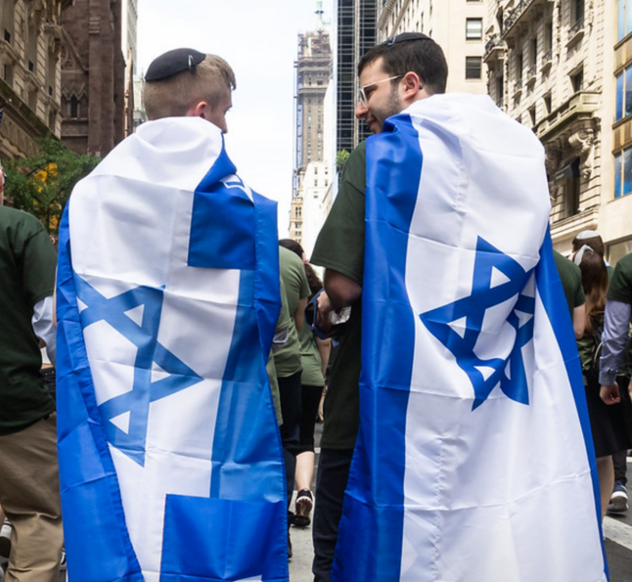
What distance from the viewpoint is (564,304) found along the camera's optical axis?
265cm

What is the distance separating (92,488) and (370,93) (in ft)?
4.80

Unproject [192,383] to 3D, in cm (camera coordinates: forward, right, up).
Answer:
(247, -34, -26)

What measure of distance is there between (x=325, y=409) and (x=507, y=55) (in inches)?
1641

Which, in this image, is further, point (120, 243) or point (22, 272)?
point (22, 272)

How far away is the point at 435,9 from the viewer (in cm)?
5809

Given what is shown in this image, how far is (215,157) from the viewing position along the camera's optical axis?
8.43ft

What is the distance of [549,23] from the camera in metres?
35.6

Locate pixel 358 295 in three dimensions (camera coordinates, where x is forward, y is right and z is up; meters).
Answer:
(2.50, 0.12, -0.01)

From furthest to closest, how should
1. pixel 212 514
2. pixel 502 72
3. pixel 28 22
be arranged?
pixel 502 72 > pixel 28 22 > pixel 212 514

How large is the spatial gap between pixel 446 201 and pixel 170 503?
1.12 metres

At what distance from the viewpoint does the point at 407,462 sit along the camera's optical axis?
2366 mm

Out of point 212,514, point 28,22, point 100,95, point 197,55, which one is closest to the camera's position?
point 212,514

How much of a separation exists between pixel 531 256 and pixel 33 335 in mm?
1859

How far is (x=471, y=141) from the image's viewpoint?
254 centimetres

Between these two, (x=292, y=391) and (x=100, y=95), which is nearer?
(x=292, y=391)

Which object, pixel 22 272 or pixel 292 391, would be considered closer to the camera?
pixel 22 272

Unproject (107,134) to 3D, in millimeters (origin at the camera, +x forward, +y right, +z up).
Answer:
(65206, -15157, 11348)

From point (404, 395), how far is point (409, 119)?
0.78m

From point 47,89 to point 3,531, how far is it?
3772 cm

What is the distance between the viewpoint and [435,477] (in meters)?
2.38

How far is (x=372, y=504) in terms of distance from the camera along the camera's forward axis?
7.67 feet

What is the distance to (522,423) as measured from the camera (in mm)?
2505
